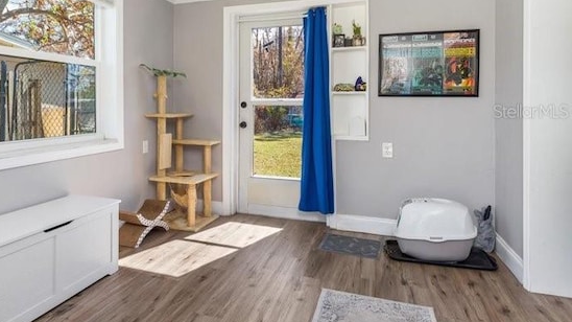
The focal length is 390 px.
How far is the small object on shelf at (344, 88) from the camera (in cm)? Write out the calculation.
Edge pixels: (332, 87), (353, 87)
Actual size ≈ 19.8 cm
Apparent size = 353 - 332 = 21 px
Distance from the camera = focal length · actual size / apparent size = 390 · 19.8 / 21 = 367.7 cm
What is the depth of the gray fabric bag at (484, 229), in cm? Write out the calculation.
Edge pixels: (488, 204), (488, 253)
Actual size ≈ 38.2 cm
Apparent size = 253 - 204 = 49 px
Distance from the camera = focal length · actual size / apparent size = 390 · 38.2 / 49 = 304.0 cm
